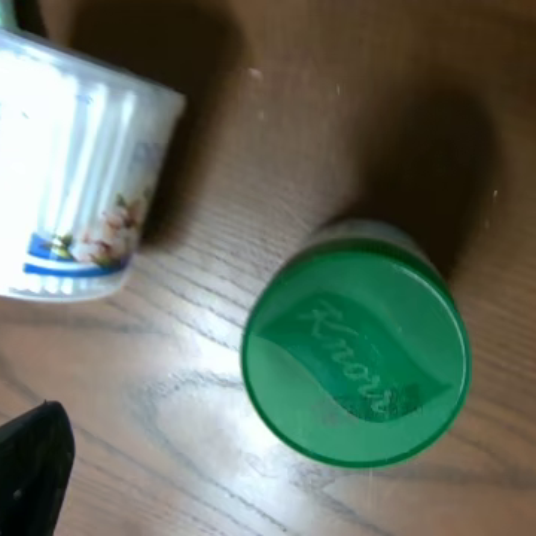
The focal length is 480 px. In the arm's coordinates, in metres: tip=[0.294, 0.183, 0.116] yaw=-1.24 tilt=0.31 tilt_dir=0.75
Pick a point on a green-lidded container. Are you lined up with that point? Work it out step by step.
Green-lidded container: at (356, 343)
Spot straight below the gripper: (326, 367)
Gap right in the picture ≈ 0.008 m
Gap up in the picture ≈ 0.007 m
Picture right, in the arm's axes = (cos(yaw), sin(yaw)) = (cos(-1.24), sin(-1.24)) = (0.325, -0.946)
Picture up, in the arm's axes = (-sin(yaw), cos(yaw)) = (0.946, 0.325)
Move = gap right * picture right + gap up * picture up = 0.008 * (0.325, -0.946) + 0.007 * (0.946, 0.325) = (0.009, -0.005) m
New position = tip + move = (0.294, 0.183) + (0.009, -0.005) = (0.303, 0.178) m
Length of the move = sqrt(0.009^2 + (-0.005)^2) = 0.010 m
Lined up (within 0.02 m)? 0.010 < 0.02, so yes
